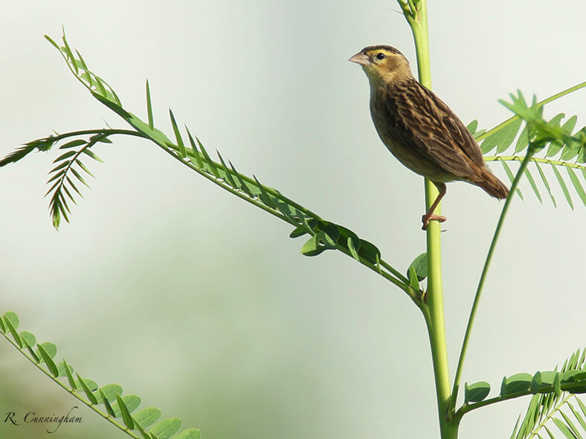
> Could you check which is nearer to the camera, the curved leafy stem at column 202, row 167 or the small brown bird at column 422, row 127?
The curved leafy stem
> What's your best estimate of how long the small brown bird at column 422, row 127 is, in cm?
13.7 centimetres
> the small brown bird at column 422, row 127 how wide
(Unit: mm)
49 millimetres
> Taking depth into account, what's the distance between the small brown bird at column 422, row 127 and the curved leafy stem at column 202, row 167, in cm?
22.4 centimetres
